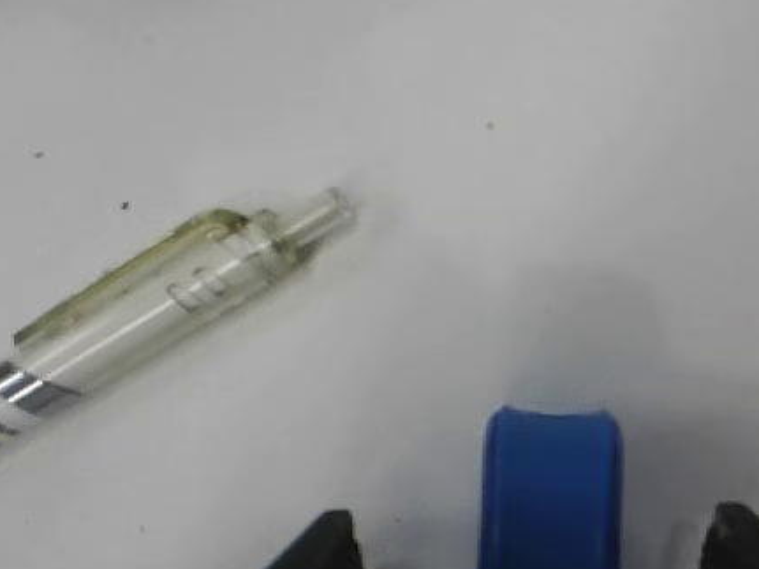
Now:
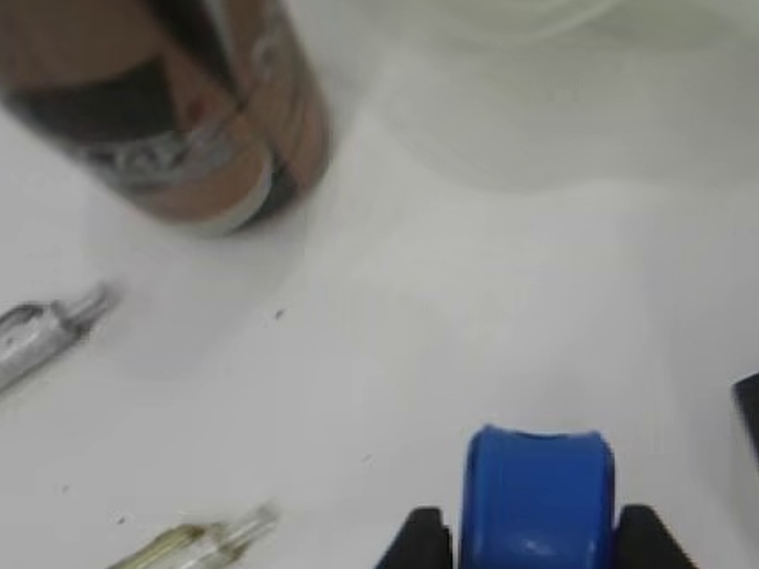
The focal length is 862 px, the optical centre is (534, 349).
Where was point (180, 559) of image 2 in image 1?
[215, 257]
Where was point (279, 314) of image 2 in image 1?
out of view
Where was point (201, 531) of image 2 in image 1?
[243, 219]
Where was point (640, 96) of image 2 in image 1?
out of view
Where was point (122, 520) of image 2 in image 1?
[127, 202]
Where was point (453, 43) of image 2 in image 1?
out of view
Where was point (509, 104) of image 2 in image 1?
out of view
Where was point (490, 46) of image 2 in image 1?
out of view
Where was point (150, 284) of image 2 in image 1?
out of view
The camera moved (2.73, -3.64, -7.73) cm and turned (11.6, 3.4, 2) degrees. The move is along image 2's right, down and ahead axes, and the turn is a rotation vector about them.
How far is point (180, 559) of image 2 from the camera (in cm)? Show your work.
In image 1: (215, 257)
Lens distortion: small
With the camera's turn undone = (215, 257) rotated by (-11.6, -3.4, -2) degrees = (155, 444)
Parallax in y = 444 - 559 = -115 px
Pixels from centre = 444 - 349 = 95 px
Depth = (focal length * move down - pixels from centre * move ahead) / parallax = (862 * (-3.64) - 95 * (-7.73)) / (-115) = (-3137.68 - (-734.35)) / (-115) = -2403.33 / (-115) = 20.9 cm
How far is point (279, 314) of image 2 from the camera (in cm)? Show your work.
In image 1: out of view, so can't triangulate
Depth ~ 23.3 cm
